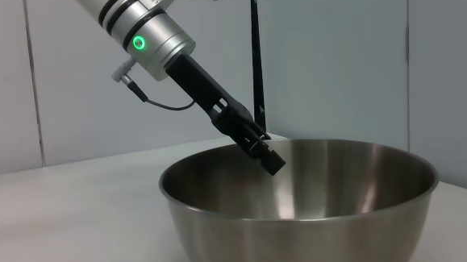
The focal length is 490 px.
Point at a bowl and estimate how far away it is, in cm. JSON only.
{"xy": [326, 229], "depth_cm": 30.7}
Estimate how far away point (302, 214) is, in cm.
50.7
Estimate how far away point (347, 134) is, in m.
0.796
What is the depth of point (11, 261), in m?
0.467
